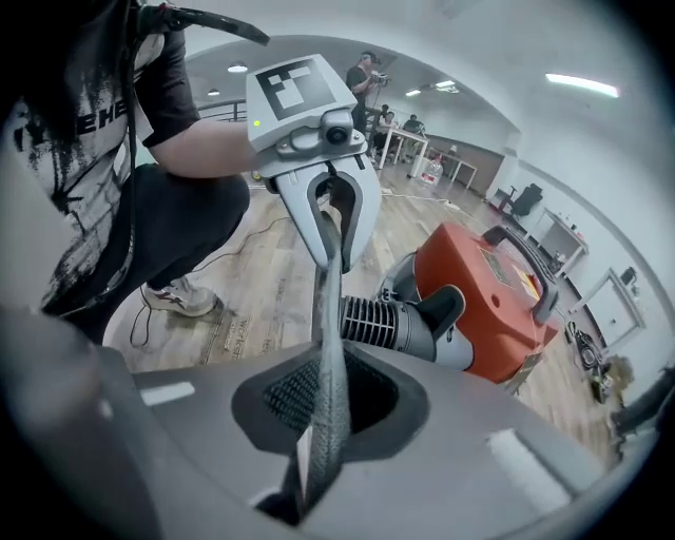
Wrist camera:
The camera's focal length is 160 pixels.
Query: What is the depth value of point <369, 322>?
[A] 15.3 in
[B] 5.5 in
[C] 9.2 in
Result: [B] 5.5 in
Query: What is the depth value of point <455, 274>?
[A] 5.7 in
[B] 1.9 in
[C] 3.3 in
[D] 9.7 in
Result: [A] 5.7 in
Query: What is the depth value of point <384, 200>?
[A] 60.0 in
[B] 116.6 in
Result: [A] 60.0 in
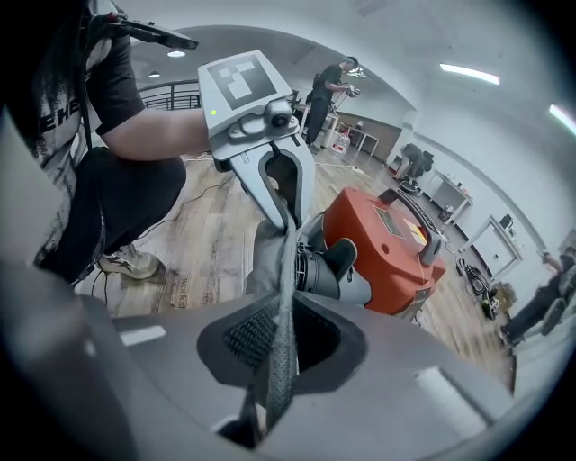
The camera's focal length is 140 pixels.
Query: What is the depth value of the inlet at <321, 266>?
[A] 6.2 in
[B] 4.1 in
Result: [A] 6.2 in
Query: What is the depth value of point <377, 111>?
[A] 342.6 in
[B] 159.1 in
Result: [B] 159.1 in
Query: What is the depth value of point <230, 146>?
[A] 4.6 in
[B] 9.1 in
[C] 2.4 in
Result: [A] 4.6 in
